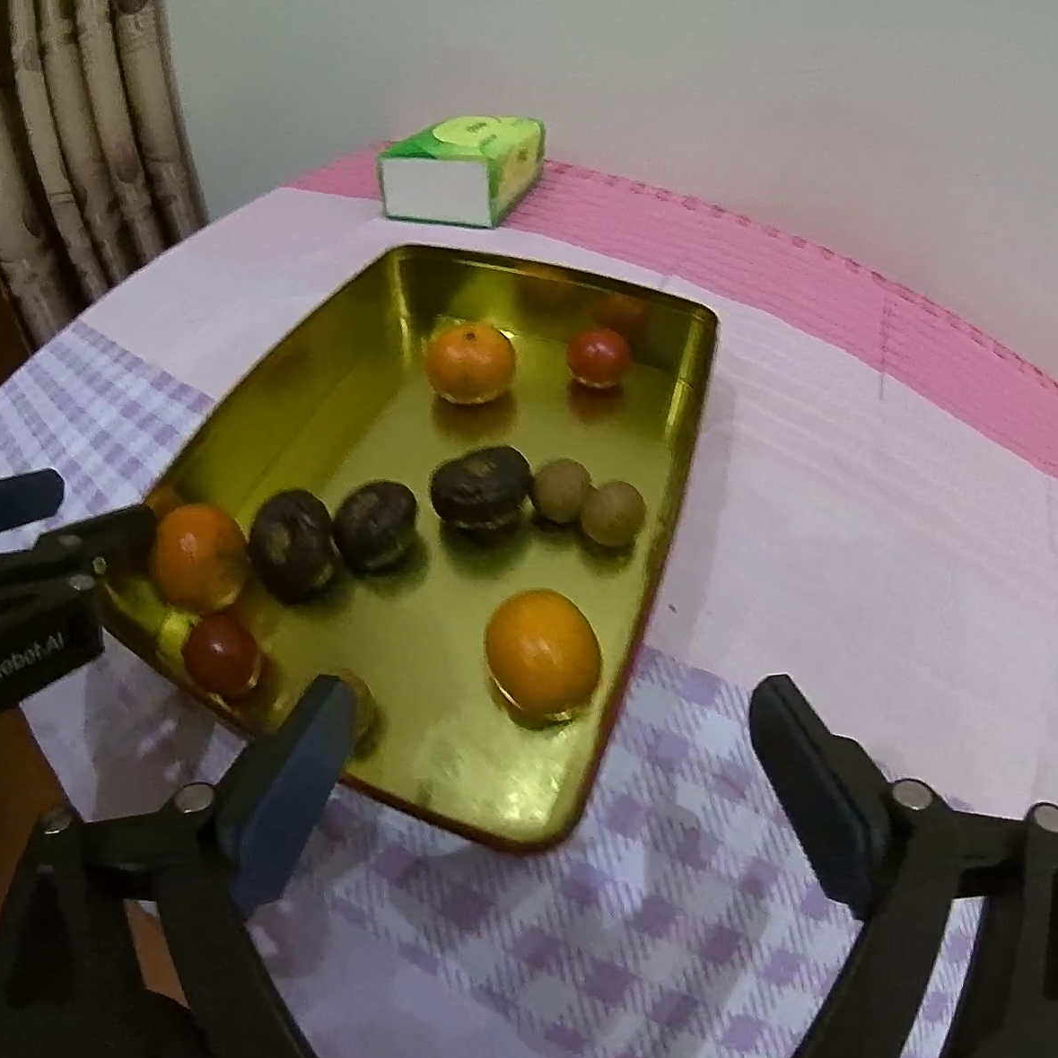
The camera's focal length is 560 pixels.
If the gripper drifted off the red tomato at (599,356) and ended up over the dark wrinkled fruit at (375,526), which way did it drift, right or left? Answer: left
Picture a shutter sliding down over the image from the top. Which gets covered first: the red tomato at (599,356) or the dark wrinkled fruit at (375,526)? Answer: the red tomato
Of the two upright gridlines in a rule-of-thirds overlay, which one, left or right, is closer to the gold tray at (340,408)? Answer: left
Which side of the dark wrinkled fruit at (375,526) would I tap, right or left as seen in the image, to move it farther from the red tomato at (599,356)? Answer: right
Would the gold tray at (340,408) be on the right or left hand side of a person looking over the camera's shoulder? Answer: left
